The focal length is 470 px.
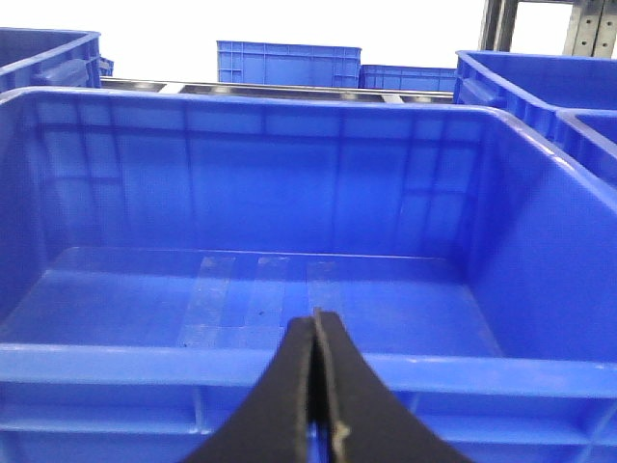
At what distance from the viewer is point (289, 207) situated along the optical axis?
444mm

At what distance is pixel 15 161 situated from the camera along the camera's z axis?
15.03 inches

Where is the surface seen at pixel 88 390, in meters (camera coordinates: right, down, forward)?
(-0.071, 0.054, 0.151)

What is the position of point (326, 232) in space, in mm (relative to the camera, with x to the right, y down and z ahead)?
(14, 11, 458)

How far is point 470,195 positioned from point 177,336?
0.917ft

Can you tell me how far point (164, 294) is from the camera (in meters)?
0.410

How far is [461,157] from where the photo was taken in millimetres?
422

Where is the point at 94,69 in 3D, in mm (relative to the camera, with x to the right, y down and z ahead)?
(-287, -200, 630)

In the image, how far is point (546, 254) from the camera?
0.313m

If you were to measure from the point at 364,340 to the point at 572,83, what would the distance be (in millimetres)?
528

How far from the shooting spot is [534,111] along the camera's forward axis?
0.441 metres

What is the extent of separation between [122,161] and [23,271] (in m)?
0.122

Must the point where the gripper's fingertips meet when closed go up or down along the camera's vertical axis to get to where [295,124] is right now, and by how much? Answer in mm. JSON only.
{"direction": "up", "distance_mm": 115}

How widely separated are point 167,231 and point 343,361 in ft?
1.301

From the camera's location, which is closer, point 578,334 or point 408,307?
point 578,334

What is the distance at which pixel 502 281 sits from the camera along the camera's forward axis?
37.1cm

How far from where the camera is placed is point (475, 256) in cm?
42.2

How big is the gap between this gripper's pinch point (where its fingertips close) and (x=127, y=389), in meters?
0.071

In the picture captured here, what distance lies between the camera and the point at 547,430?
162 mm

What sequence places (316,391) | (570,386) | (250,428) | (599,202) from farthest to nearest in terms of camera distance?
(599,202) → (570,386) → (316,391) → (250,428)

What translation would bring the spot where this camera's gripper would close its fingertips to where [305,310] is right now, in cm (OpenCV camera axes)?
(-0.7, 4.3, 28.1)

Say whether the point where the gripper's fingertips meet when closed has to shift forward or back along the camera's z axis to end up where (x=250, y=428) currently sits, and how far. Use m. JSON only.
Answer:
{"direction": "back", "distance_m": 0.047}

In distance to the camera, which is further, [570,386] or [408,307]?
[408,307]

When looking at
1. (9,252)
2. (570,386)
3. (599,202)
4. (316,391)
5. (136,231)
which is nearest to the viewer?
(316,391)

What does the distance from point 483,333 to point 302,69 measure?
34.71 inches

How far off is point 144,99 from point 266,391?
366mm

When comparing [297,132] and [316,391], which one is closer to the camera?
[316,391]
